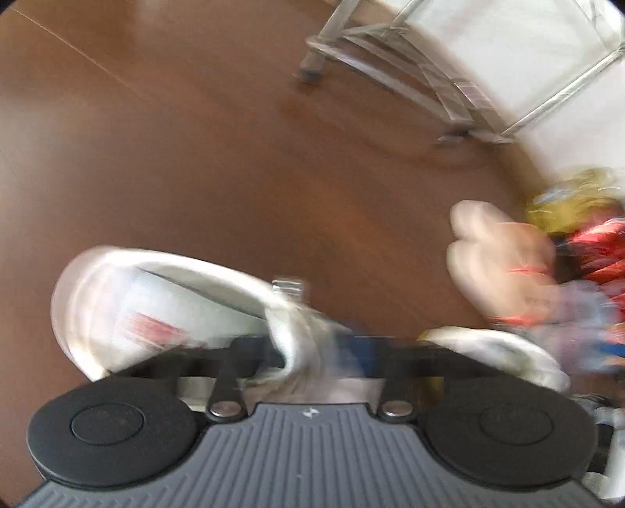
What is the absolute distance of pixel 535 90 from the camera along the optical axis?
433mm

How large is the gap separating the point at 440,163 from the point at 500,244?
0.154 metres

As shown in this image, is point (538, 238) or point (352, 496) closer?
point (352, 496)

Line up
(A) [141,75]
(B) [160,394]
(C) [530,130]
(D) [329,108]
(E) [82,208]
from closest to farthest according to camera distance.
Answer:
(B) [160,394], (E) [82,208], (A) [141,75], (D) [329,108], (C) [530,130]

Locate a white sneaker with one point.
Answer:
(156,308)

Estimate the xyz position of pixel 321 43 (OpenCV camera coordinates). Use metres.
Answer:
(0.008, -0.244, 0.274)

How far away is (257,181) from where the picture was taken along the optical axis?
25.1 centimetres

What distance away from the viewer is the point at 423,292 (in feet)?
0.988

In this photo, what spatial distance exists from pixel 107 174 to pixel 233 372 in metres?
0.208

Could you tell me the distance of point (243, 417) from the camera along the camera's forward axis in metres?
0.059

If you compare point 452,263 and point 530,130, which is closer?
point 452,263

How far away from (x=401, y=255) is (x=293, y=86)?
0.786 feet

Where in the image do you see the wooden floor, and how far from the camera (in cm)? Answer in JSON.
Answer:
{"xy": [195, 156], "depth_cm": 23.1}

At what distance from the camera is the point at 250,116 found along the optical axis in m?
0.272

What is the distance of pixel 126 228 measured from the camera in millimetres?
186

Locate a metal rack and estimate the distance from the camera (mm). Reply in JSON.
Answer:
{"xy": [410, 78], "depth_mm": 466}

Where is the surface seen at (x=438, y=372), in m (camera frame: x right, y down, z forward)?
(0.037, 0.034, 0.076)

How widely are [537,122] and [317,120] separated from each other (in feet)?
1.864

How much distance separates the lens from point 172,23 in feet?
0.885

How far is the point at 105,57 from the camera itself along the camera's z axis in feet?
0.692
